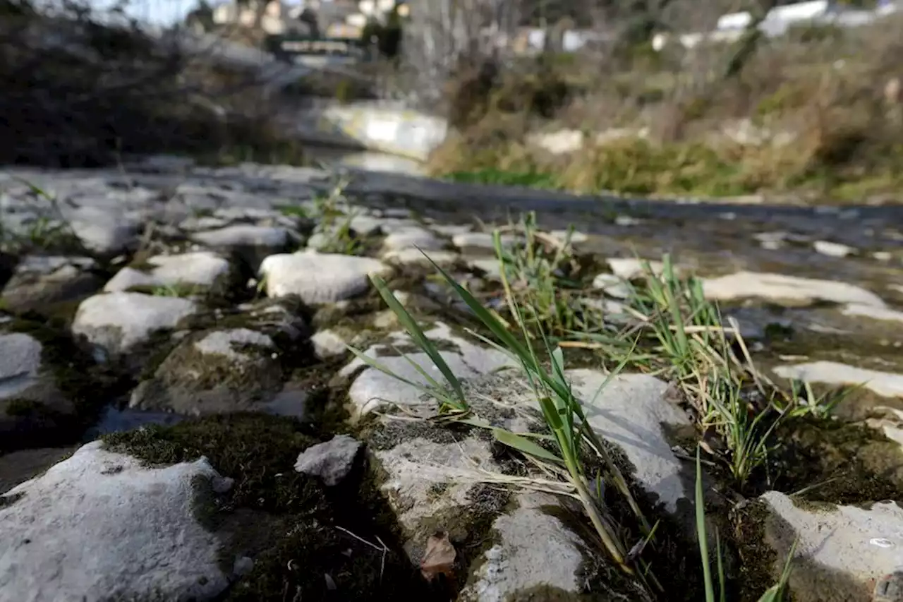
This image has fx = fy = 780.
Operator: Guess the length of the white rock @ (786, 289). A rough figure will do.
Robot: About 12 inches, I think.
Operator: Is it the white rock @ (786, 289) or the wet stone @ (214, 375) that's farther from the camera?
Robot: Looks like the white rock.
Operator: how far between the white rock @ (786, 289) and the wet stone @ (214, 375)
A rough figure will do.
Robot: Somewhere around 35 inches.
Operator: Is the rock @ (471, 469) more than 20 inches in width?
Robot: nope
